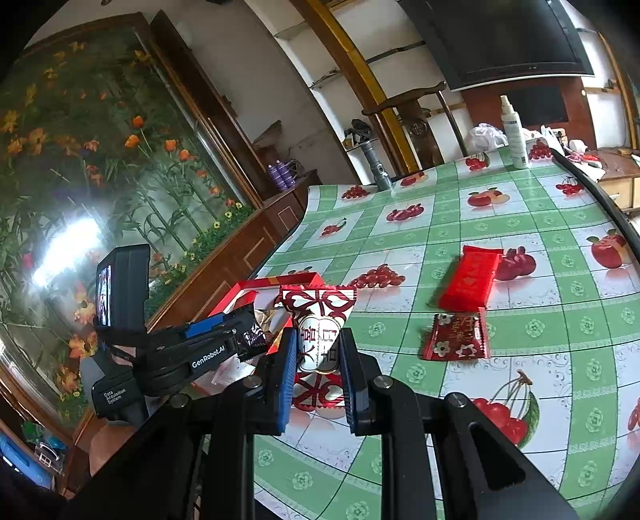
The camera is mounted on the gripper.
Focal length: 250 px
> Tell me the distance from the camera to the spot at pixel column 228, row 168.
1449 millimeters.
> distance the spot at pixel column 175, row 141 and the spot at pixel column 249, row 216
709 millimeters.
> Pick the nearer of the spot at pixel column 175, row 141 and the spot at pixel column 116, row 227.
The spot at pixel column 116, row 227.
> Need depth of the spot at pixel column 249, row 216 from the camera.
1537 millimeters.
> Less than 900 millimeters from the camera: is that where the spot at pixel column 291, row 148 is?
No.
